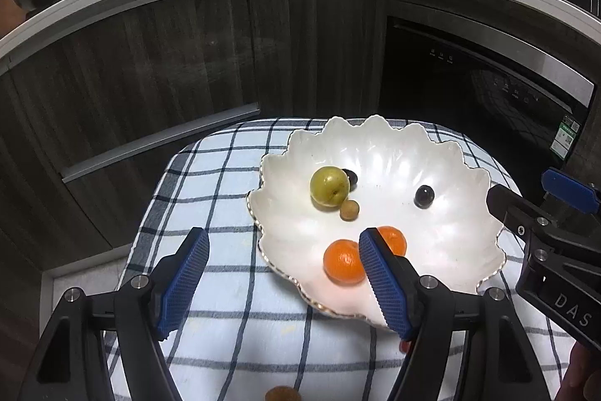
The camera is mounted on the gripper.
> Would nudging the camera leftward bring the white scalloped bowl near <451, 237> closer to the middle of the view?
no
> Looking at this photo directly, which side of the picture is the white scalloped bowl near <451, 237> on, left or right?
right
